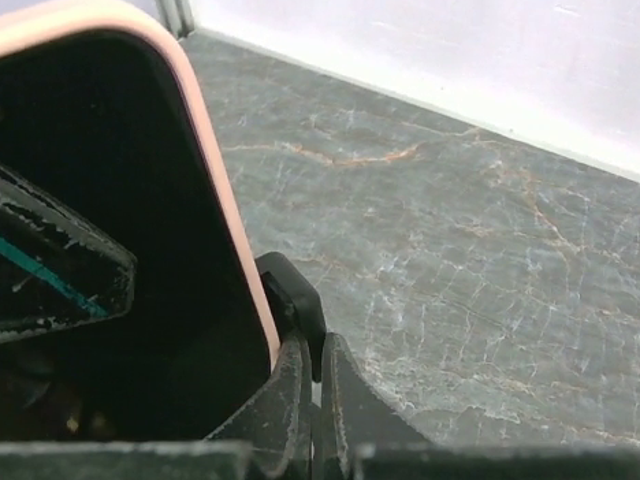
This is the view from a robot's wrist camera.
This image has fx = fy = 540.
Question: Which is the closer of the two, the point at [12, 220] or the point at [436, 331]?
1) the point at [12, 220] 2) the point at [436, 331]
Answer: 1

Question: The point at [486, 279] is how far from the camera?
1) 70mm 2) 214mm 3) 122mm 4) 375mm
Answer: 4

Question: Tell me the distance between the point at [12, 220] and the point at [298, 234].
1) 180mm 2) 339mm
Answer: 2

Question: As seen in the photo, which lies farther from the camera: the point at [129, 252] or the point at [497, 177]?
1) the point at [129, 252] 2) the point at [497, 177]
Answer: 2

Question: Work out how far the point at [509, 272] is from the camera's viewpoint.
1) 378mm 2) 806mm 3) 177mm
Answer: 1

Question: From this vantage point, how far off is the point at [298, 234]?
1) 212mm 2) 298mm 3) 419mm
Answer: 3

Question: Judging from the image, how far is the point at [436, 331] from the point at [509, 272]?
1) 75mm 2) 162mm
Answer: 1

Question: Could you tell me how far apart the point at [497, 177] and the point at [486, 279] really are?
1) 113mm 2) 196mm
Answer: 1

